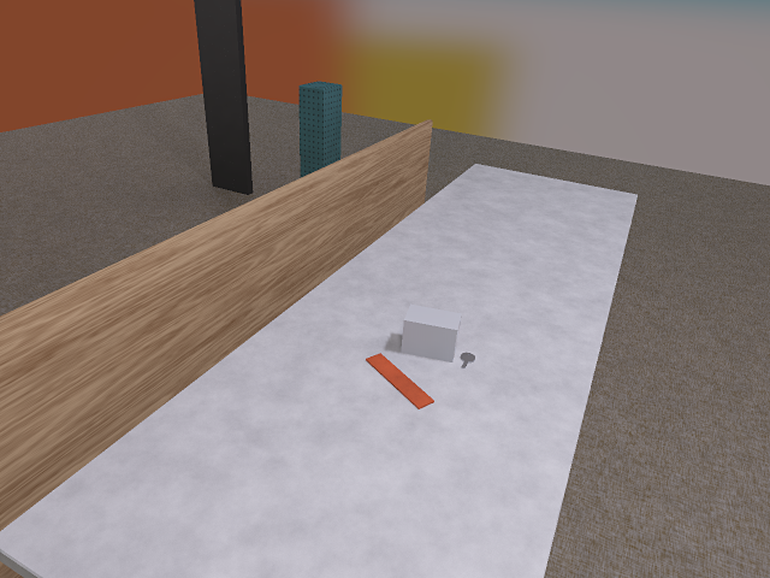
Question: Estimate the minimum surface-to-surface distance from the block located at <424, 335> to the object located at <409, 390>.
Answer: 4 cm

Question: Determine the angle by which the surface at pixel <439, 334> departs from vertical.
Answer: 1°

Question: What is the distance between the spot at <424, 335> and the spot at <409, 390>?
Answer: 12 cm

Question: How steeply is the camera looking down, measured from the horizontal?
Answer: 30°

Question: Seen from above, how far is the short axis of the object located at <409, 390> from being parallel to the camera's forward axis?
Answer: 54°

